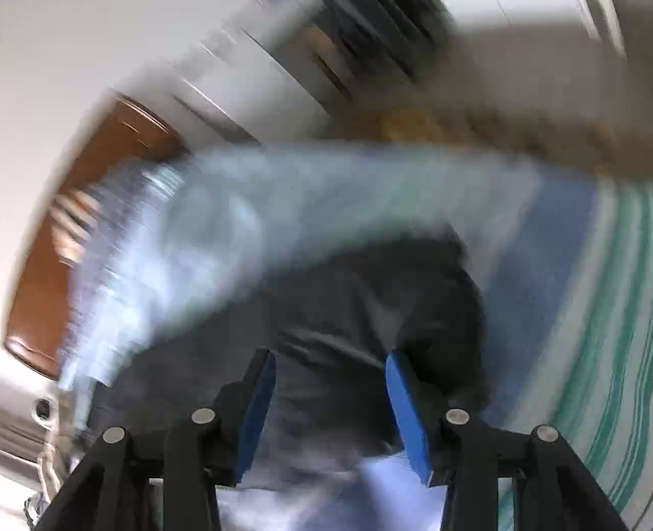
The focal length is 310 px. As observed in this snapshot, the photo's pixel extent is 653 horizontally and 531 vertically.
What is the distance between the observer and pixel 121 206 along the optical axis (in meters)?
1.203

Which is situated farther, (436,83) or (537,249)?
(436,83)

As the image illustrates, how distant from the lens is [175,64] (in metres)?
1.475

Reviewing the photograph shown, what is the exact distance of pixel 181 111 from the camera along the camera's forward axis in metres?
1.610

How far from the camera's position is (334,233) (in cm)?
23.5

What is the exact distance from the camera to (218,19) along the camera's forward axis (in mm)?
1267

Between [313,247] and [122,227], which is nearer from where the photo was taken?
[313,247]

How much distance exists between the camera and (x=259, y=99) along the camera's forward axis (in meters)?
1.423

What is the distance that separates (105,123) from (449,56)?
72.04 inches

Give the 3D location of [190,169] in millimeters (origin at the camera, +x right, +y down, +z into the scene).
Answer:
(-424, -300, 881)

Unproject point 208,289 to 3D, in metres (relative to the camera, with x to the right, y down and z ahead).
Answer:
(-0.122, 0.024, 0.307)

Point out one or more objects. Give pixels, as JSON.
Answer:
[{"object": "jacket sleeve", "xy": [376, 307]}]

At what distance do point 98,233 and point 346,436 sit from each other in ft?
5.144

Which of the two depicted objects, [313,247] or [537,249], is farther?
[313,247]

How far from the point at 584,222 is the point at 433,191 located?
10.8cm

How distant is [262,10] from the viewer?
1.240 meters

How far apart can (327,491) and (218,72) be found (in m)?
1.646

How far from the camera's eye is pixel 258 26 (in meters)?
1.268
